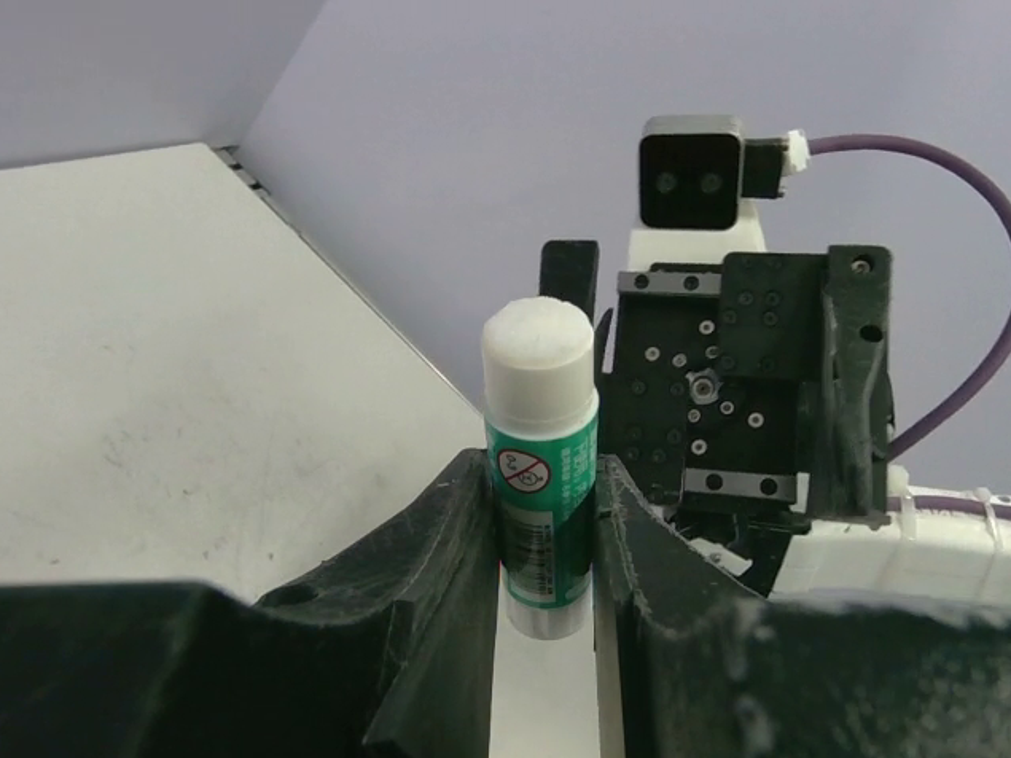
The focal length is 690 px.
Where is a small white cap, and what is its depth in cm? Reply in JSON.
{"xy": [535, 333], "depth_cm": 10.5}
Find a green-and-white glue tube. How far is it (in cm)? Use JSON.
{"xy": [540, 394], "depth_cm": 10.6}
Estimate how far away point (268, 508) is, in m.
0.522
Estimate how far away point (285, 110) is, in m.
0.760
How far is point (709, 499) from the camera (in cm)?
26.2
